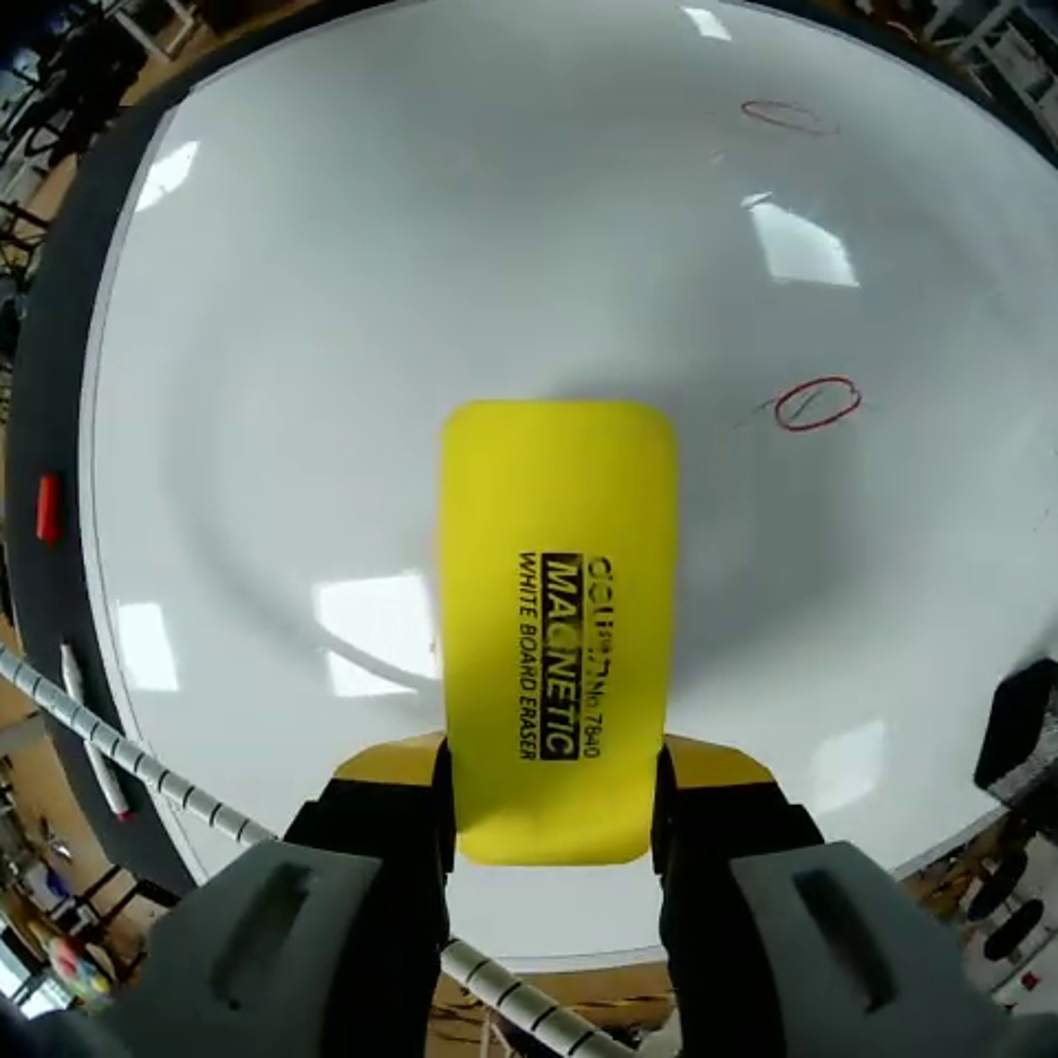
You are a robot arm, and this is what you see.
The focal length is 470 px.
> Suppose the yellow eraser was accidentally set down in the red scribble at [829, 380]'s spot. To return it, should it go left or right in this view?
Left
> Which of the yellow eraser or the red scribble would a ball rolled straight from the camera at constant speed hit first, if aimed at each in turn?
The yellow eraser
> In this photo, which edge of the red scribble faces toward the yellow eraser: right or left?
Left
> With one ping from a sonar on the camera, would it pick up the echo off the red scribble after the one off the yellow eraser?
Yes
